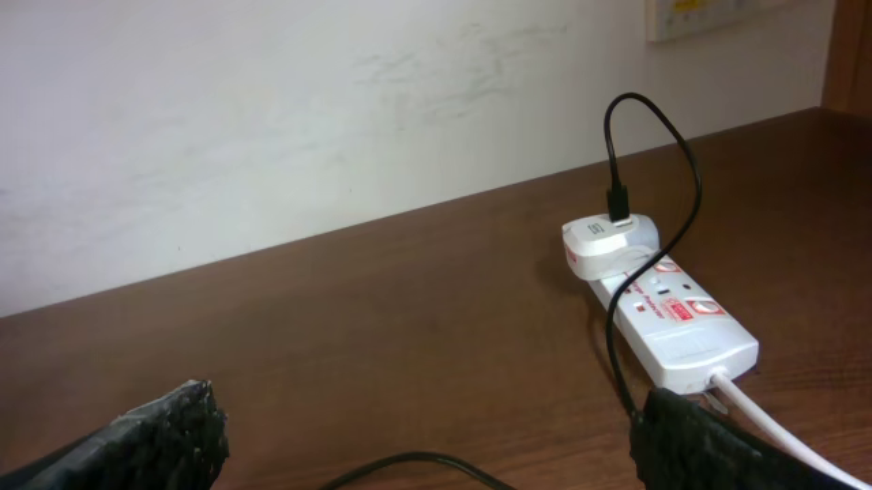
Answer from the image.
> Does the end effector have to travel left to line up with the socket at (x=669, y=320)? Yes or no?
No
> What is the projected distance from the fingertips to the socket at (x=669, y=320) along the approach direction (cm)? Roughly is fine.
18 centimetres
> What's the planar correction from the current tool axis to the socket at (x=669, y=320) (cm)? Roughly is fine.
Right: 16 centimetres and down: 10 centimetres
